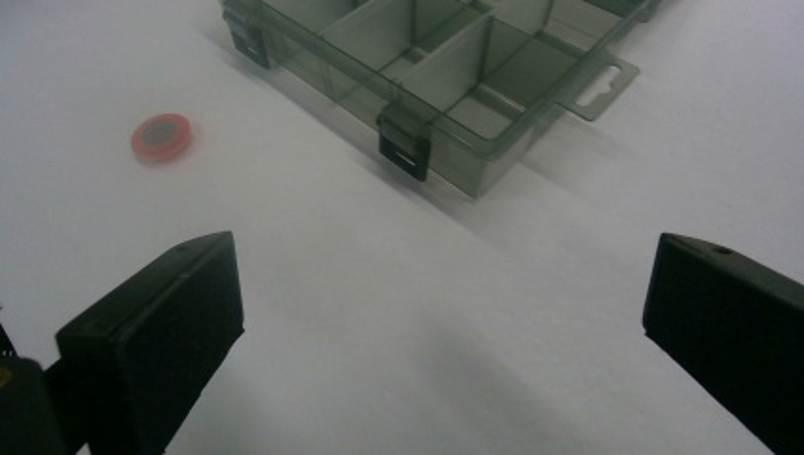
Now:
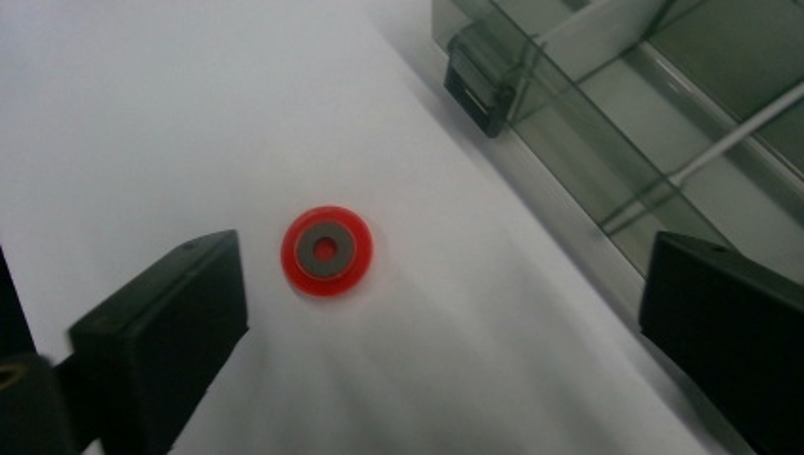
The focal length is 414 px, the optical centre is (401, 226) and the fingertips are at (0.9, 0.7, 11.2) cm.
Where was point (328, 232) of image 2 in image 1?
[163, 125]
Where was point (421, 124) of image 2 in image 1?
[226, 72]
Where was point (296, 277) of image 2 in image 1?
[139, 151]
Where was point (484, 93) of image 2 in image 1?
[245, 36]
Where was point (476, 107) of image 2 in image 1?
[250, 50]
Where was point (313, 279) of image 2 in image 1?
[151, 150]
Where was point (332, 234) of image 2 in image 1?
[166, 125]
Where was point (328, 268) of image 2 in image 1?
[161, 142]
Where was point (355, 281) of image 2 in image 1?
[181, 151]
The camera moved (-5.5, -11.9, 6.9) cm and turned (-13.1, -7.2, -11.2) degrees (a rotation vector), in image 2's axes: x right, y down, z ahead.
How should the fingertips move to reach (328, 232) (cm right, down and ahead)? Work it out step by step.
Match in image 1: (163, 125)
Lens distortion: small
With the camera's turn undone = (163, 125) rotated by (13.1, 7.2, 11.2) degrees = (242, -16)
Parallax in y = -16 − 232 = -248 px
Pixels from centre = -16 − 226 = -242 px
Depth = (focal length × move down − pixels from centre × move ahead) / parallax = (414 × (-11.9) − (-242) × 6.9) / (-248) = (-4926.6 − (-1669.8)) / (-248) = -3256.8 / (-248) = 13.1 cm
Right of the camera = (x − centre x) × depth / focal length = (328 − 401) × 13.1 / 414 = -2.3 cm
Down from the camera = (y − centre y) × depth / focal length = (232 − 226) × 13.1 / 414 = 0.2 cm
Offset = (right, down, depth) − fingertips = (-2.3, 0.2, 13.1) − (0.9, 0.7, 11.2) = (-3.2, -0.5, 1.9) cm
Is that point where the fingertips would close? no
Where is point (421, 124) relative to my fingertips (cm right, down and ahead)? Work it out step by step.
Match in image 1: (226, 72)
Lens distortion: small
With the camera's turn undone = (226, 72) rotated by (13.1, 7.2, 11.2) degrees = (311, -68)
Parallax in y = -68 − 124 = -192 px
Pixels from centre = -68 − 226 = -294 px
Depth = (focal length × move down − pixels from centre × move ahead) / parallax = (414 × (-11.9) − (-294) × 6.9) / (-192) = (-4926.6 − (-2028.6)) / (-192) = -2898 / (-192) = 15.1 cm
Right of the camera = (x − centre x) × depth / focal length = (421 − 401) × 15.1 / 414 = 0.7 cm
Down from the camera = (y − centre y) × depth / focal length = (124 − 226) × 15.1 / 414 = -3.7 cm
Offset = (right, down, depth) − fingertips = (0.7, -3.7, 15.1) − (0.9, 0.7, 11.2) = (-0.2, -4.4, 3.9) cm
Is that point where the fingertips would close? no
